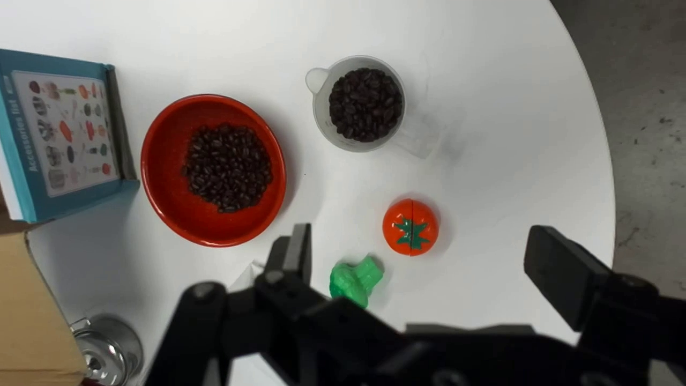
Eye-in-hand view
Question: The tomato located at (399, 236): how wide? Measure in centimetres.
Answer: I'd say 5.8 cm.

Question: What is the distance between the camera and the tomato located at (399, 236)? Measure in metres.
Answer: It's roughly 0.403 m from the lens.

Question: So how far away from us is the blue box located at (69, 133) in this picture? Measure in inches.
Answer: Close to 15.4 in.

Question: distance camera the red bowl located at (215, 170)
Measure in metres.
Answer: Looks like 0.461 m.

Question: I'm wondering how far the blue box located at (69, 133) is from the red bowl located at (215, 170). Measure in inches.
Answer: The distance is about 5.7 in.

